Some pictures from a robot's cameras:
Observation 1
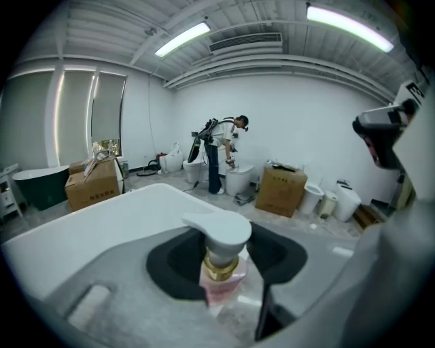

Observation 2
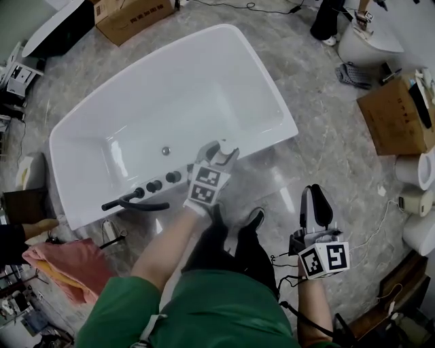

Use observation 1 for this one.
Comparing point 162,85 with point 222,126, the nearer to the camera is point 222,126.
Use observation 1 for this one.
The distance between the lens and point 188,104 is 2.51 m.
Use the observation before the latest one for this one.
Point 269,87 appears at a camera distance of 1.62 m.
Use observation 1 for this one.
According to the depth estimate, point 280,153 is 1.85 m from the camera.
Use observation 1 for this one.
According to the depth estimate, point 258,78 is 1.66 m from the camera.
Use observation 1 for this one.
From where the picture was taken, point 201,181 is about 2.13 m away.
